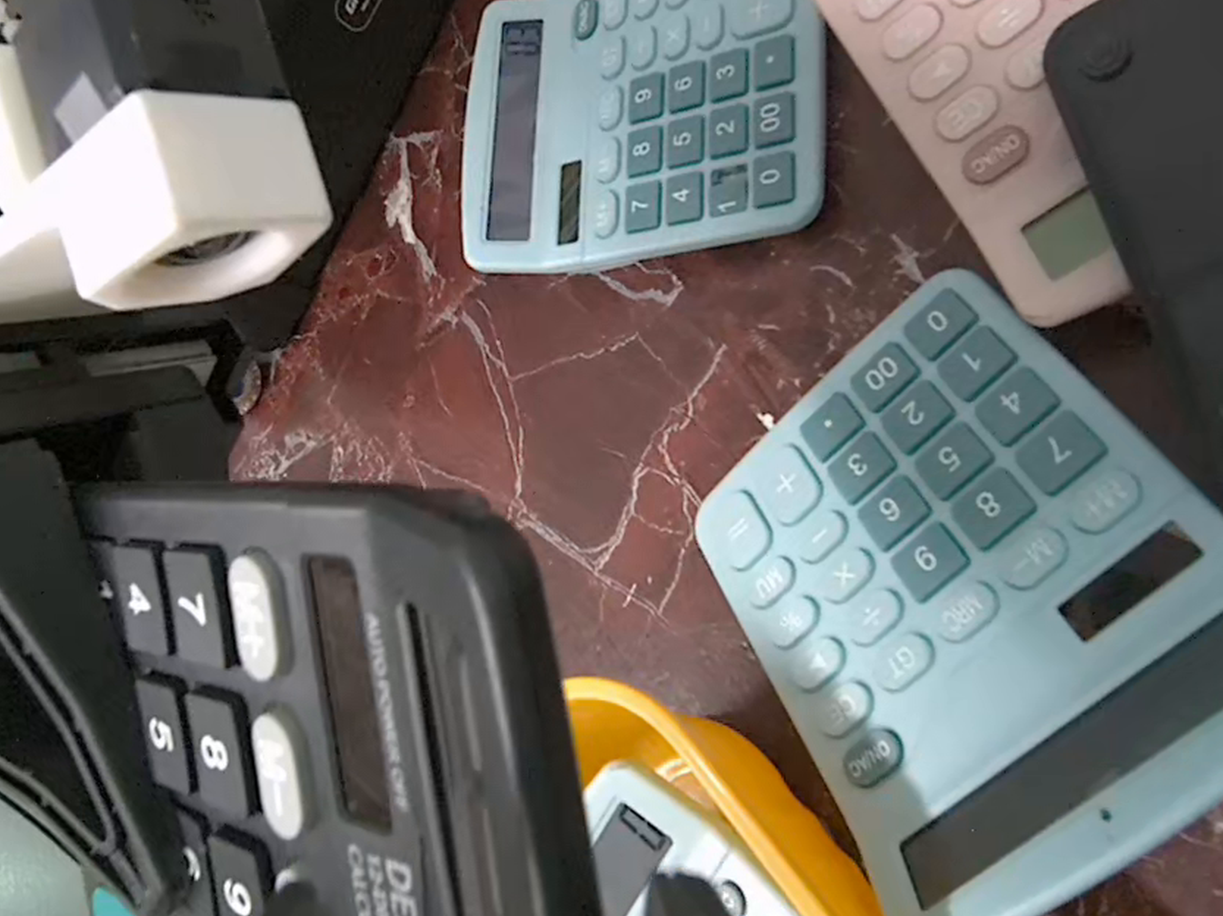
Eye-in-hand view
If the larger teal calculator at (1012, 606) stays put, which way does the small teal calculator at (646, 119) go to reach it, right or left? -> Right
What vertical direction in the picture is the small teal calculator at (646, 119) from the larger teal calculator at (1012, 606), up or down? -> Up
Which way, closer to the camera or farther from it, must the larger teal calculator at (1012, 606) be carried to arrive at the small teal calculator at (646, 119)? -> Farther
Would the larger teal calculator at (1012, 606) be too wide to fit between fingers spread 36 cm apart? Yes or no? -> No
